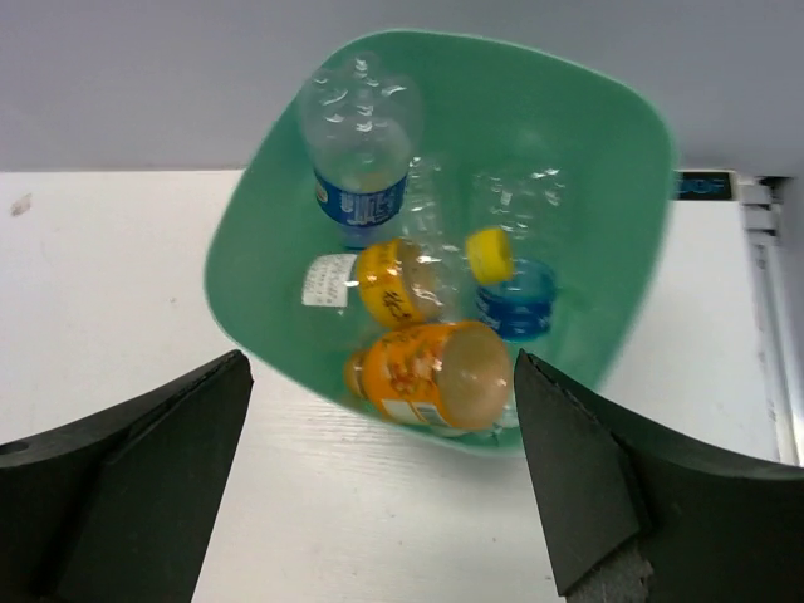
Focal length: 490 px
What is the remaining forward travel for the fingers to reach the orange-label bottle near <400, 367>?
0.067 meters.
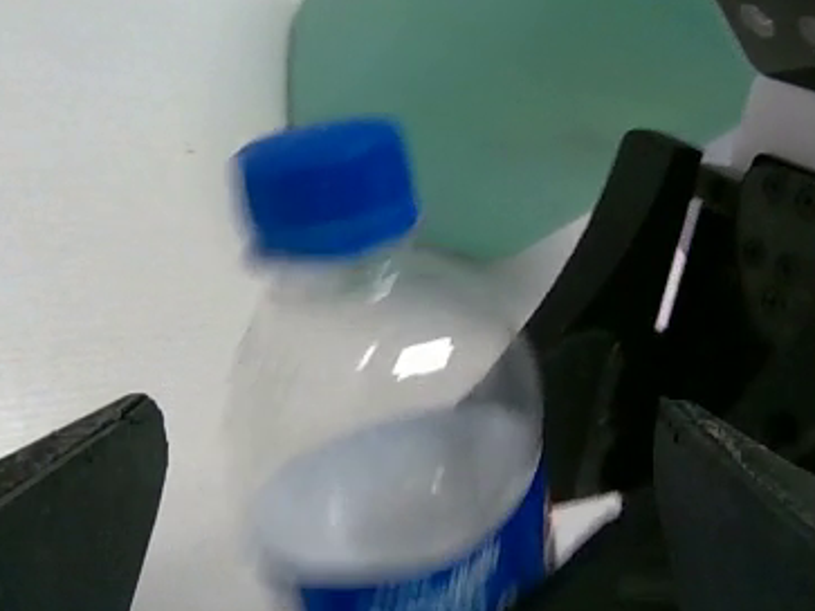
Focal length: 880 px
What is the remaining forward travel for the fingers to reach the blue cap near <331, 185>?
0.027 meters.
